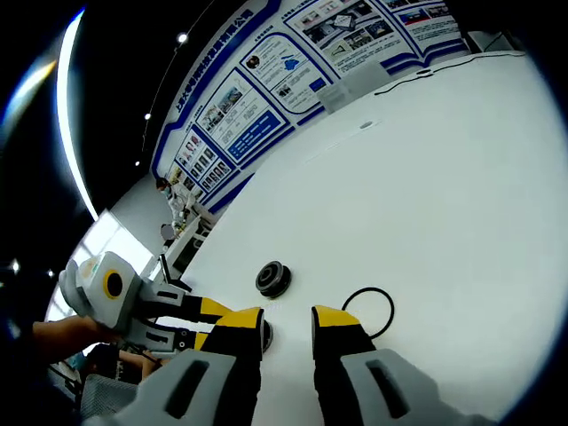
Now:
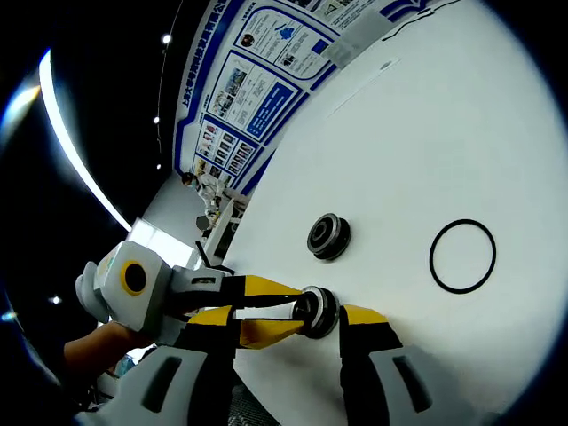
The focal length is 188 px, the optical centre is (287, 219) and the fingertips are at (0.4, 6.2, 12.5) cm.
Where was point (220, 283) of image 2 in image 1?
[181, 300]
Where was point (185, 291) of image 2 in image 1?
[151, 301]
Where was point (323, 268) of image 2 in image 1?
[265, 303]
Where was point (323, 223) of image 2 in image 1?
[269, 268]
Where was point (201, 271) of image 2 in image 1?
[166, 286]
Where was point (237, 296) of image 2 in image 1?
[194, 312]
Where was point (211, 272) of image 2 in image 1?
[174, 289]
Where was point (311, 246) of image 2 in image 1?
[258, 284]
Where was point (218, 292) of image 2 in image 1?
[179, 306]
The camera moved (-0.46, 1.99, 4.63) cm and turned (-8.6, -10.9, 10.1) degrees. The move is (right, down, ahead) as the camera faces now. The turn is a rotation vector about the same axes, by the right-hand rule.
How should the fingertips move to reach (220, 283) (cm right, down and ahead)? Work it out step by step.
Same point in image 1: (181, 300)
Lens distortion: too large to triangulate
Depth: about 14.9 cm
Right of the camera: about -5.8 cm
Down from the camera: about 5.5 cm
Offset = (right, down, depth) - fingertips = (-5.8, 5.5, 14.9) - (0.4, 6.2, 12.5) = (-6.2, -0.7, 2.4) cm
Between the fingers? no
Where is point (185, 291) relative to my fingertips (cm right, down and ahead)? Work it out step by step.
Same point in image 1: (151, 301)
Lens distortion: too large to triangulate
Depth: about 14.1 cm
Right of the camera: about -9.2 cm
Down from the camera: about 6.4 cm
Offset = (right, down, depth) - fingertips = (-9.2, 6.4, 14.1) - (0.4, 6.2, 12.5) = (-9.6, 0.2, 1.6) cm
Between the fingers? no
